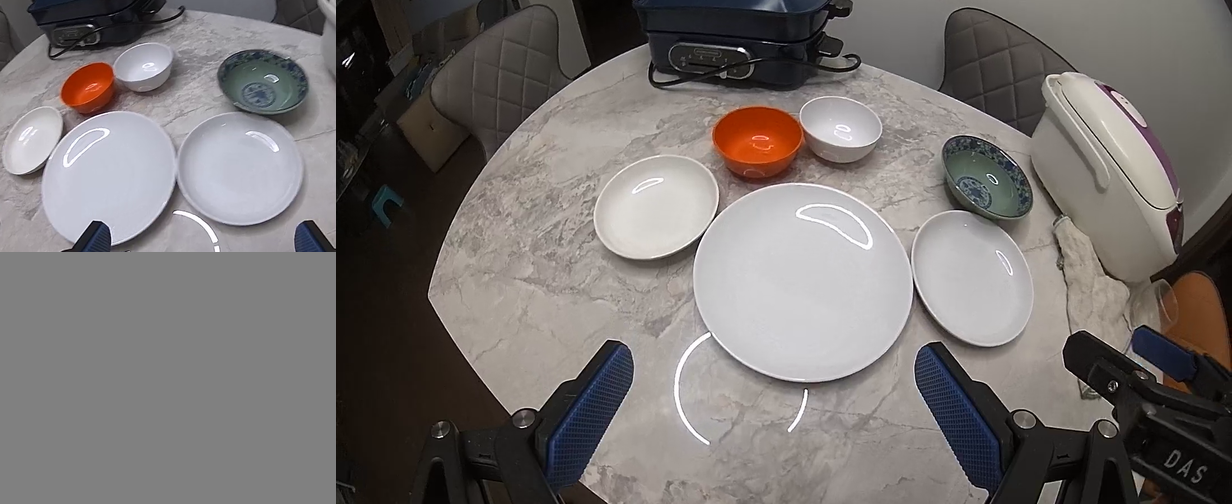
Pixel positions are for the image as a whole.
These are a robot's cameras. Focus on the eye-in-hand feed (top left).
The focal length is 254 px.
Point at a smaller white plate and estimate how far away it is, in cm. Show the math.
Location: (240, 167)
Edge pixels: (178, 168), (304, 170)
Size in the image = √((304 - 178)² + (170 - 168)²) = 126 px
Actual size ≈ 17.8 cm
Depth = focal length × actual size / size in the image = 254 × 17.8 / 126 = 35.9 cm
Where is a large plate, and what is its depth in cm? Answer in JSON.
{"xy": [110, 175], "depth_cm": 37.4}
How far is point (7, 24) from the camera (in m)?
0.825
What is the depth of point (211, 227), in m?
0.325
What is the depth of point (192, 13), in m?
0.600
